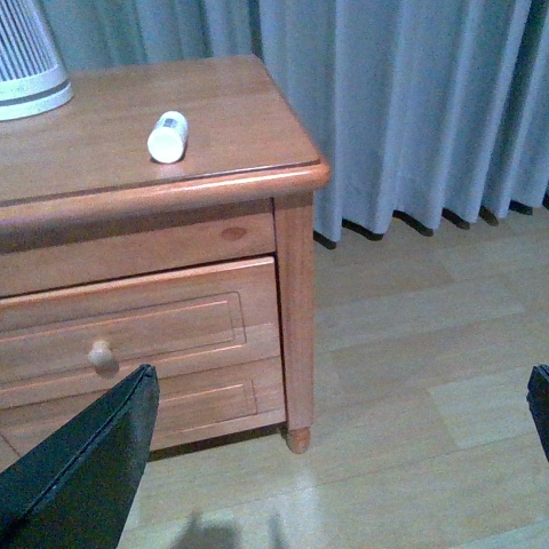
Input: How far would my fingertips travel in a straight line to get to the drawer at (97, 332), in meters? Leave out the unit.
Output: 0.418
